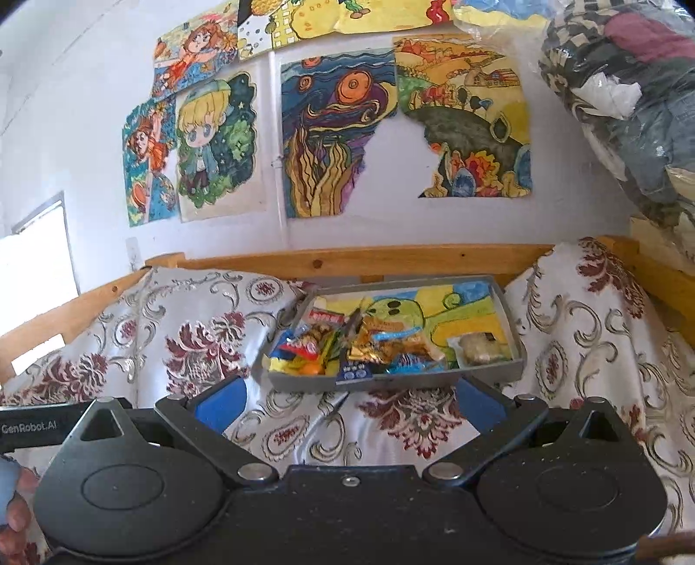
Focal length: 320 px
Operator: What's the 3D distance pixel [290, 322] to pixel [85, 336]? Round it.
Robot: My estimate is 40 cm.
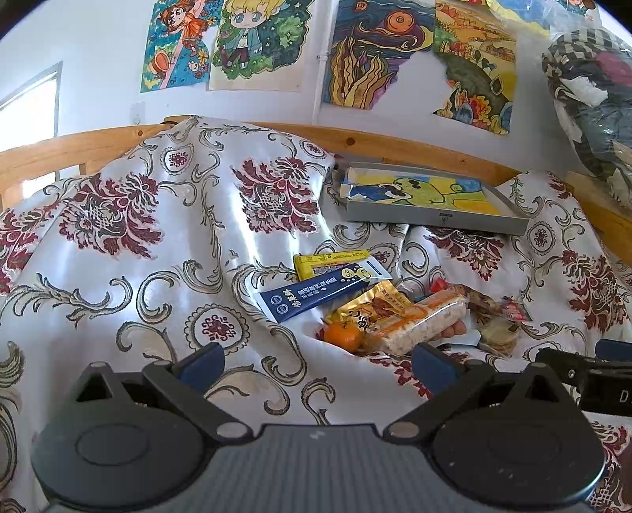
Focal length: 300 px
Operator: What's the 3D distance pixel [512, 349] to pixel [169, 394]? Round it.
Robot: My estimate is 34 cm.
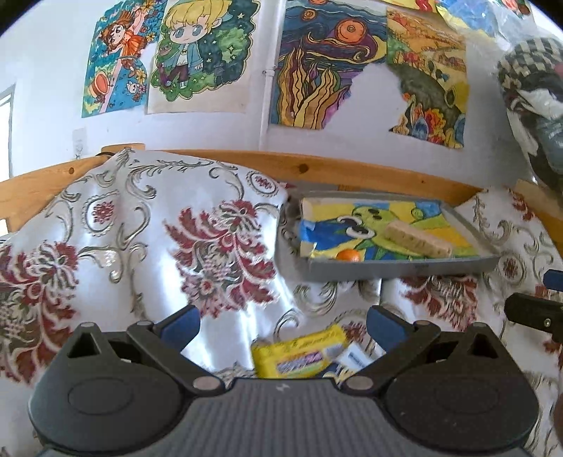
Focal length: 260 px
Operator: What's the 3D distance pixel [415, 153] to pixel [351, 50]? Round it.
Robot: My estimate is 31 cm.
